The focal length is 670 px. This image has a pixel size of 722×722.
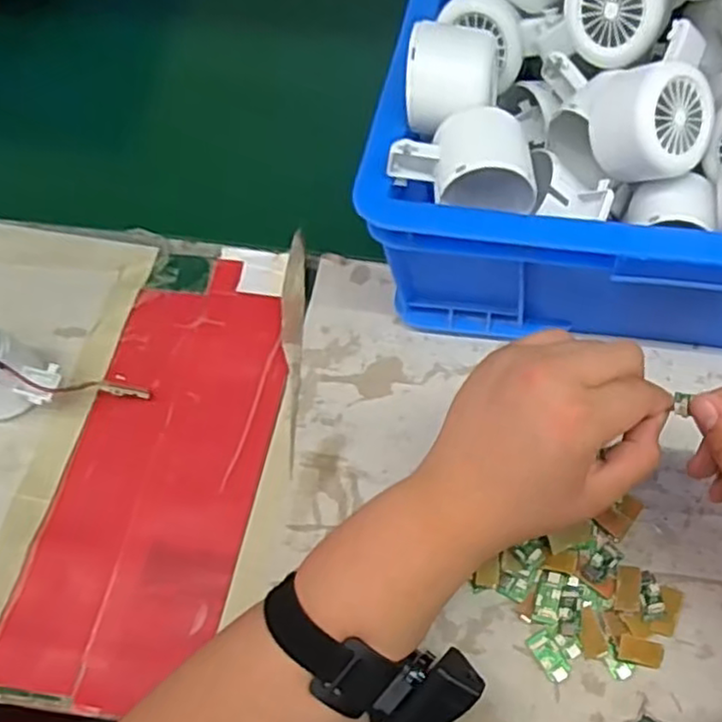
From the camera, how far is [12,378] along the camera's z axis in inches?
20.51

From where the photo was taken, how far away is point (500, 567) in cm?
40.2

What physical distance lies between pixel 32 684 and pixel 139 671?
0.065 meters

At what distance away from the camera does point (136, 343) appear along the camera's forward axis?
1.817 ft

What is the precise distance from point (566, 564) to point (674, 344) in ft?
0.625

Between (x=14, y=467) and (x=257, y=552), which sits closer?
(x=257, y=552)

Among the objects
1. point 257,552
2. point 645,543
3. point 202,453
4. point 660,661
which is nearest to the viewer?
point 660,661

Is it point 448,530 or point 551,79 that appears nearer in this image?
point 448,530

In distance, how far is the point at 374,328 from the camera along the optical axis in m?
0.522

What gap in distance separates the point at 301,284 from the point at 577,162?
21.7 cm

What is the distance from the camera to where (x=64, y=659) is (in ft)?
1.442

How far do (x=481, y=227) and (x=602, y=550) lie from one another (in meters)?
0.212

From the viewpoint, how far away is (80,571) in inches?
18.44

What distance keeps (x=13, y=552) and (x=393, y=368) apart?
0.915ft

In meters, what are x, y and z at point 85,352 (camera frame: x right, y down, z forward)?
(-0.195, 0.002, 0.560)

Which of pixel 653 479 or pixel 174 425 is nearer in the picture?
pixel 653 479

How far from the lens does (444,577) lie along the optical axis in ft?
1.046

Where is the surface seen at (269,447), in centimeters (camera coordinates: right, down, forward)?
(-6.1, 6.4, 49.0)

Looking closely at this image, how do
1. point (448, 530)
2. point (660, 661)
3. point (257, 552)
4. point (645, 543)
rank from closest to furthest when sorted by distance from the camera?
1. point (448, 530)
2. point (660, 661)
3. point (645, 543)
4. point (257, 552)

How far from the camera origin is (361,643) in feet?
1.058

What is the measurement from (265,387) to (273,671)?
0.743ft

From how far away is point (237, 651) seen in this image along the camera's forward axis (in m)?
0.343

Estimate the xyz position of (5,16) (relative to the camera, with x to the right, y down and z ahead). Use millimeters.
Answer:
(-359, -348, 908)
